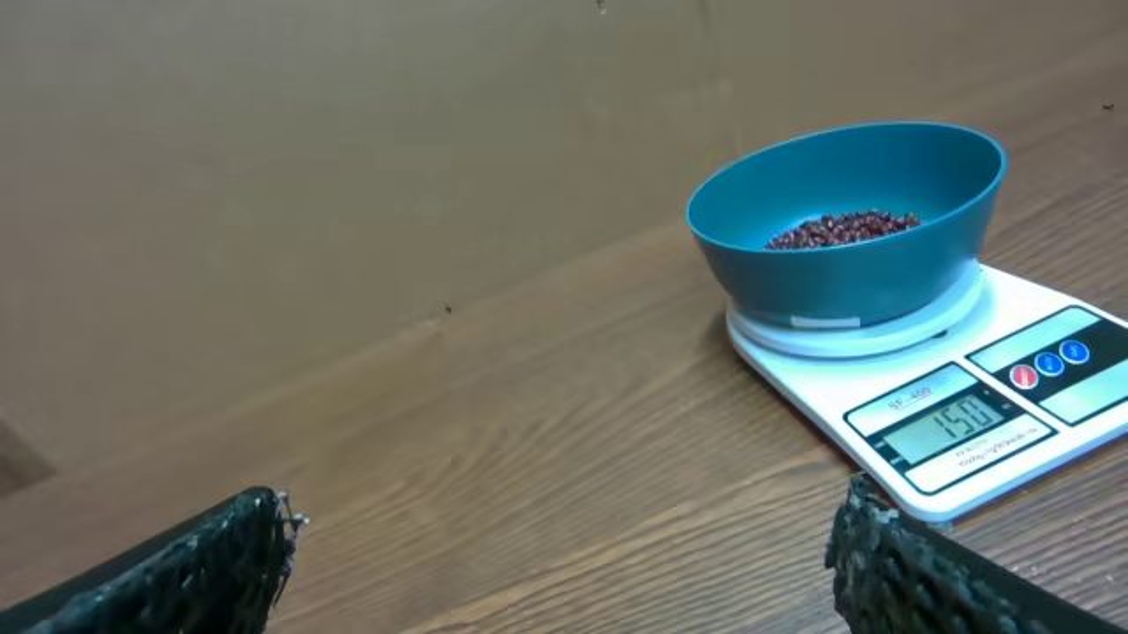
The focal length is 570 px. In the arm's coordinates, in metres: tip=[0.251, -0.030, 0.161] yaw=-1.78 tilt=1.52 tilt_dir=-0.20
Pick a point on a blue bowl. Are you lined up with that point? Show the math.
Blue bowl: pixel (922, 168)
Going straight down, the gripper lands: below the picture
Error right in the picture ≈ 0.209 m
Error up in the picture ≈ 0.292 m
Picture right, in the arm's axes = (cos(yaw), sin(yaw)) = (cos(-1.78), sin(-1.78)) = (-0.208, -0.978)
Picture up, in the arm's axes = (-sin(yaw), cos(yaw)) = (0.978, -0.208)
Move = error right × picture right + error up × picture up = 0.209 × (-0.208, -0.978) + 0.292 × (0.978, -0.208) = (0.242, -0.265) m
Goal = tip + move = (0.251, -0.030) + (0.242, -0.265) = (0.493, -0.295) m
Length of the move = √(0.242² + (-0.265)²) = 0.359 m
Lined up (within 0.02 m)? 0.359 ≥ 0.02, so no
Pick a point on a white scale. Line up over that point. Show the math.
White scale: pixel (964, 395)
Going straight down, the gripper lands: below the picture
Error right in the picture ≈ 0.155 m
Error up in the picture ≈ 0.155 m
Picture right, in the arm's axes = (cos(yaw), sin(yaw)) = (cos(-1.78), sin(-1.78)) = (-0.208, -0.978)
Picture up, in the arm's axes = (-sin(yaw), cos(yaw)) = (0.978, -0.208)
Move = error right × picture right + error up × picture up = 0.155 × (-0.208, -0.978) + 0.155 × (0.978, -0.208) = (0.119, -0.184) m
Goal = tip + move = (0.251, -0.030) + (0.119, -0.184) = (0.370, -0.214) m
Length of the move = √(0.119² + (-0.184)²) = 0.219 m
Lined up already (within 0.02 m)? 0.219 ≥ 0.02, so no
